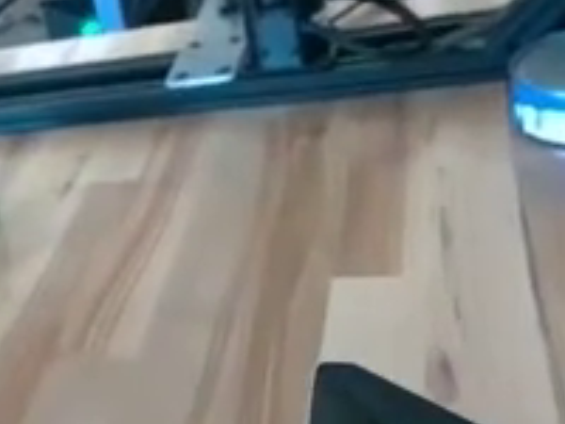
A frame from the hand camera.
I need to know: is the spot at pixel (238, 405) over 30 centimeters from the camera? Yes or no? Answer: yes
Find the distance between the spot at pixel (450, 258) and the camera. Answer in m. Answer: about 0.476 meters
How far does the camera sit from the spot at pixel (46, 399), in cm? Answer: about 42.1 centimeters
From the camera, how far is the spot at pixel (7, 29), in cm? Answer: about 364.5 centimeters
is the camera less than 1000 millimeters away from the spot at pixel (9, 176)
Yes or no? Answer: yes
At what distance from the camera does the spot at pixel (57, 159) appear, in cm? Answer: about 63.6 centimeters
